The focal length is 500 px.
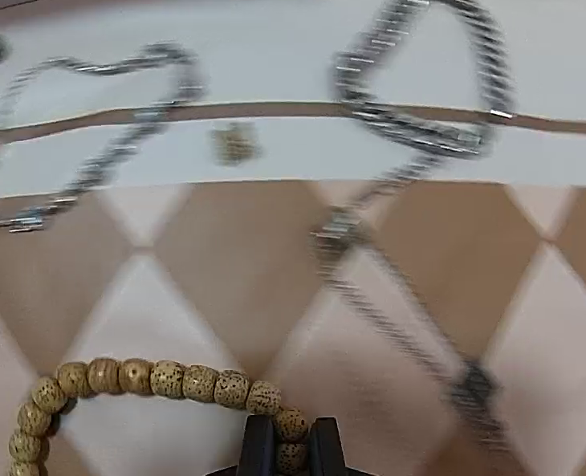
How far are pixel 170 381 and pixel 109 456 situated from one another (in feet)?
0.085

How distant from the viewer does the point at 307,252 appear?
123 mm

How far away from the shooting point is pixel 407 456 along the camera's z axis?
4.43 inches

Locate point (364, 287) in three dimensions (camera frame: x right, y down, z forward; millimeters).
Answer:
(18, 12, 121)

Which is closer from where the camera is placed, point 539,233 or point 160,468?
point 160,468

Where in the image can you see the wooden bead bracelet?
[102,402]

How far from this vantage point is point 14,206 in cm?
12.0

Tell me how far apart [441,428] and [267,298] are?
5.5 cm

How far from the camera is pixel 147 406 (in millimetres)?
111

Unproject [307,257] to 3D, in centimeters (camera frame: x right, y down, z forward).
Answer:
(0.4, 0.5, 12.2)

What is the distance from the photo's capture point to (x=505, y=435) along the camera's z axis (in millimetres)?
115

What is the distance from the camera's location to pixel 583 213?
13.1cm

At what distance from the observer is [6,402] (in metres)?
0.108

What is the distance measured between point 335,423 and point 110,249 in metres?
0.070

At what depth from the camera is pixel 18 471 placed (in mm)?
101

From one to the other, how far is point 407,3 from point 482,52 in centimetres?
2.8
